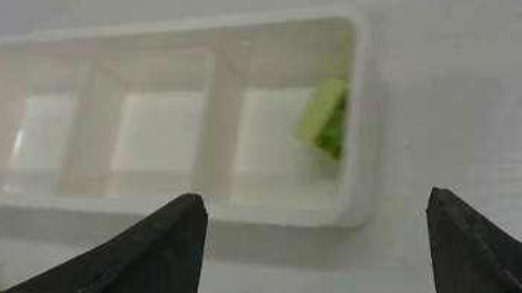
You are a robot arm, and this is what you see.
(1) The white three-compartment tray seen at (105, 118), relative to the gripper: left side or right side?
A) right
B) left
Solution: B)
(2) How far should I advance the hand so its fingertips are level with the white three-compartment tray?
A) 5.8 inches
B) 3.3 inches
Solution: A)
